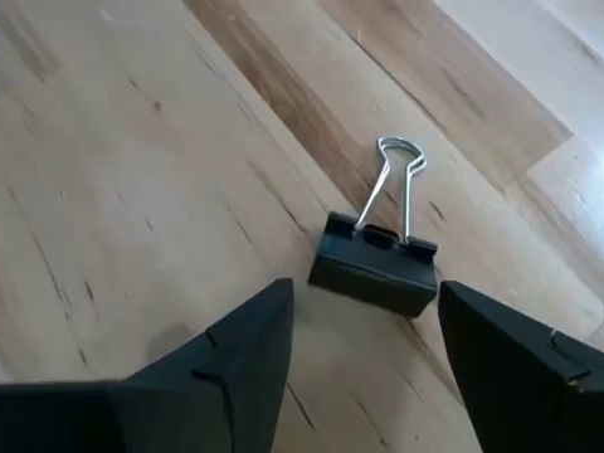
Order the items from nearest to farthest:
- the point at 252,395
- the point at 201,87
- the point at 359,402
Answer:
1. the point at 252,395
2. the point at 359,402
3. the point at 201,87

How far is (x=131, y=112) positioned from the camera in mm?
126

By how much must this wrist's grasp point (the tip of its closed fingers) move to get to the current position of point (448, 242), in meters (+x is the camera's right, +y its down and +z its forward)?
(0.024, -0.014, 0.010)

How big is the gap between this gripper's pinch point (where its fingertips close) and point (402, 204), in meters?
0.03

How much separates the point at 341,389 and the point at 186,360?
0.152ft

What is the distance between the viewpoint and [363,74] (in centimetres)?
13.9

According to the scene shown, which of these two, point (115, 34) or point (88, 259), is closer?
point (88, 259)

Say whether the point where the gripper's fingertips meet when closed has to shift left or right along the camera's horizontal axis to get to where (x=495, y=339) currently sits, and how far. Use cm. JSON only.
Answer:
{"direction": "right", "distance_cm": 1.7}

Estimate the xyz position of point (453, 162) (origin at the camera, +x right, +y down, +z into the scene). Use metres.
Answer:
(0.049, -0.020, 0.129)

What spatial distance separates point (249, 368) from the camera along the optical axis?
68 millimetres

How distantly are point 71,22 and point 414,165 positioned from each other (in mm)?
120

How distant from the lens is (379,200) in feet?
0.40

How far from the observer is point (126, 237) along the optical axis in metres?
0.11

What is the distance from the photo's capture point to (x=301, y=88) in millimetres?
135

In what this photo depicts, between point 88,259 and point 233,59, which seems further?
point 233,59

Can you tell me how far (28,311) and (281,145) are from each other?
78mm

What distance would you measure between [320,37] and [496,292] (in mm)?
103

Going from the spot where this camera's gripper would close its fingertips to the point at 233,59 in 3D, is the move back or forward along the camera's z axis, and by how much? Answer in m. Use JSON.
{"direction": "forward", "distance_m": 0.029}

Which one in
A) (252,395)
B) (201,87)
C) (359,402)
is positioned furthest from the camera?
(201,87)

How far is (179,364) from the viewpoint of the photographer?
0.06 meters

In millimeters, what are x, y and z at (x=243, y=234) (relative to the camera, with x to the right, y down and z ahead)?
(-16, 2, 114)

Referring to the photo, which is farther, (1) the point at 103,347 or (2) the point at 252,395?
(1) the point at 103,347

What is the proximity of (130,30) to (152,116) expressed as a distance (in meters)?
0.04

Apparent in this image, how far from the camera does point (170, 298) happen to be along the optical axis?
0.349ft

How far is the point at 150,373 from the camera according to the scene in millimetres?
62

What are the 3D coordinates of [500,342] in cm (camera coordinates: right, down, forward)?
(3.6, 2.1, 7.2)

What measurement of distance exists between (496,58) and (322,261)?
10.7 centimetres
